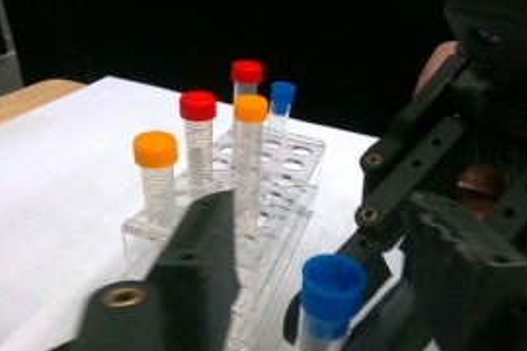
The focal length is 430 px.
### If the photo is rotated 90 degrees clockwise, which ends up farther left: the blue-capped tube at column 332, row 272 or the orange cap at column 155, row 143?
The blue-capped tube.

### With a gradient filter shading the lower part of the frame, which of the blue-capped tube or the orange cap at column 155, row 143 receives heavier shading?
The blue-capped tube.

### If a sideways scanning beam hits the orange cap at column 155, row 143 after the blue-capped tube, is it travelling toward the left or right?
Left.

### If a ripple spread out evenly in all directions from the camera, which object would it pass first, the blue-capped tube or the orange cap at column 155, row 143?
The blue-capped tube.

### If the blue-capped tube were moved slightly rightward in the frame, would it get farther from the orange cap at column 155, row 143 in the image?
Yes.

